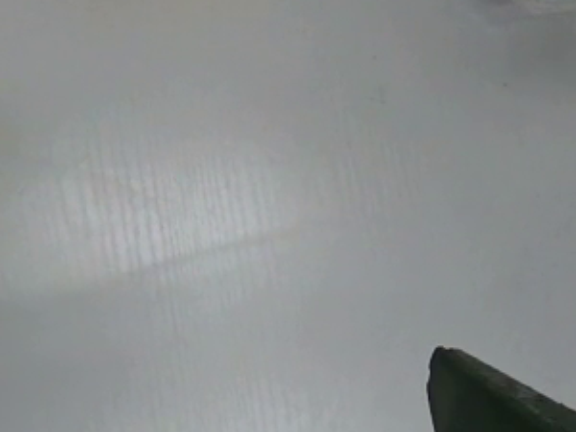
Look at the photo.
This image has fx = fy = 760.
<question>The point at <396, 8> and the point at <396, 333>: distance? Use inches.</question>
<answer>5.6in</answer>
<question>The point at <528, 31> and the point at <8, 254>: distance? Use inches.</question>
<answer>10.0in</answer>
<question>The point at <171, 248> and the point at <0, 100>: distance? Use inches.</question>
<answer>3.4in</answer>
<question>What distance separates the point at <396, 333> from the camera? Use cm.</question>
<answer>33.7cm</answer>
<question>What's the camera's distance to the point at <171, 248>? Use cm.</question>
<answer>29.9cm</answer>
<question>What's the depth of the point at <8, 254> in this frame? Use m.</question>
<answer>0.275m</answer>
